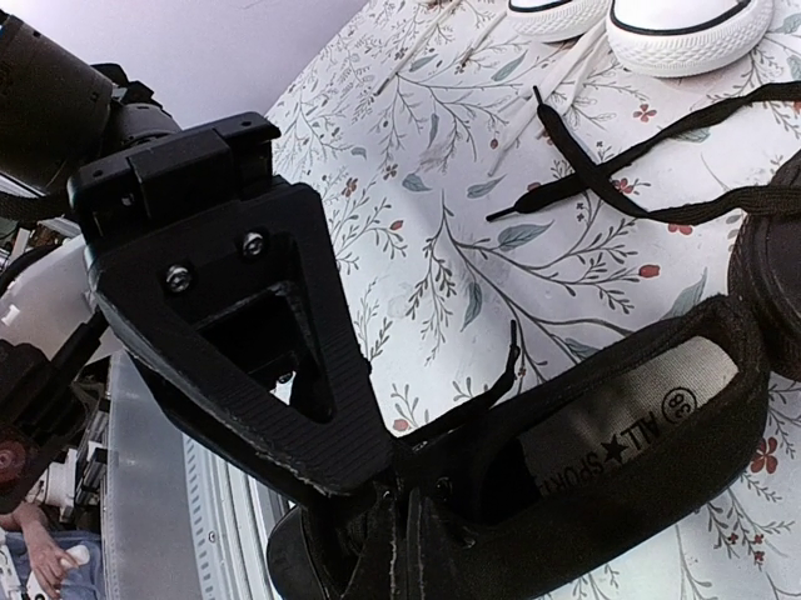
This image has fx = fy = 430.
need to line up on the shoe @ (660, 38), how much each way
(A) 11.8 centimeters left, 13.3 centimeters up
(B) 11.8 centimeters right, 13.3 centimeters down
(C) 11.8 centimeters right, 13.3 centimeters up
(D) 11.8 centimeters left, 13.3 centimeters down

C

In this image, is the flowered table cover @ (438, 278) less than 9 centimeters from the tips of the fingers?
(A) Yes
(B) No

B

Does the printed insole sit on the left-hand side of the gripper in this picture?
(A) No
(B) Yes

A

